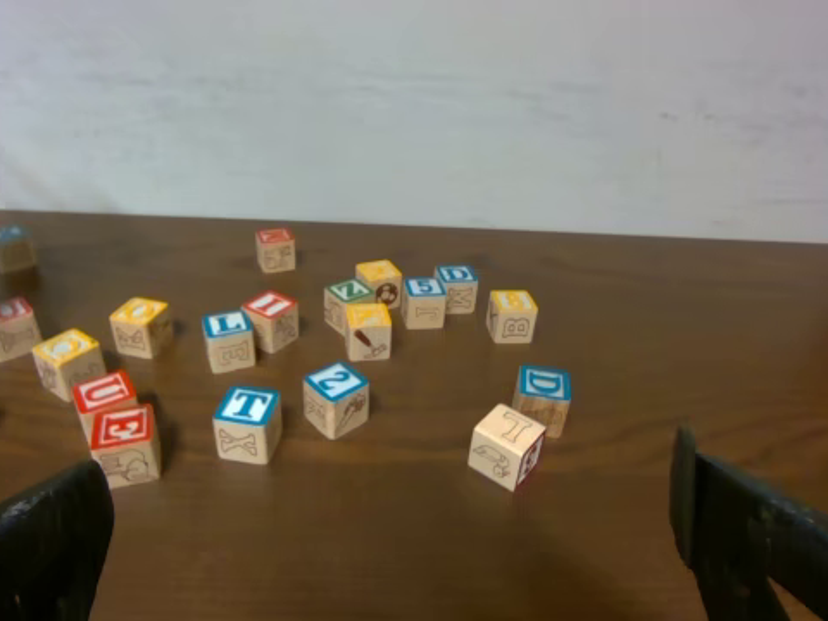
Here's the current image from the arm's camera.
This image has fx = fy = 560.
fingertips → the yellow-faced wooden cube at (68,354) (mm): 320
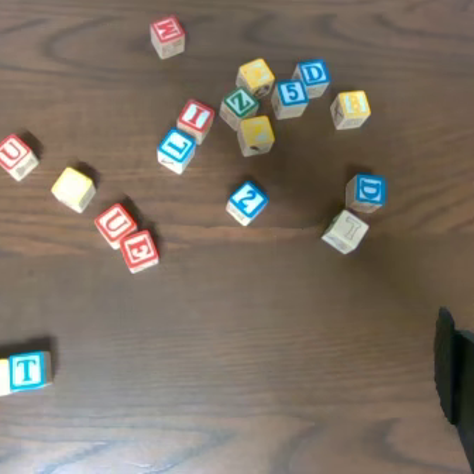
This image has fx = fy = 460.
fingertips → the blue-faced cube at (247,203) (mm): 372
